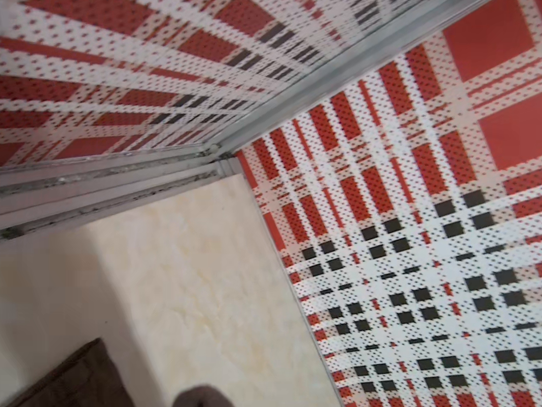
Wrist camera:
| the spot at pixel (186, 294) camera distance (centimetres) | 33.6 |
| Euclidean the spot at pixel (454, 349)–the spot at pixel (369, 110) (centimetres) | 36.5 |
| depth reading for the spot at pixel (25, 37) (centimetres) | 14.7 |
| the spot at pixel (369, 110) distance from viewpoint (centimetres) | 54.0 |
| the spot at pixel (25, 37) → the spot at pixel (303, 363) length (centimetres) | 50.2 |
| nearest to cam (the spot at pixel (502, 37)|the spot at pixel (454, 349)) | spot at pixel (502, 37) |
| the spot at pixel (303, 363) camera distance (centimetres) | 51.7 |
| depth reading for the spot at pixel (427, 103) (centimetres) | 51.9 |
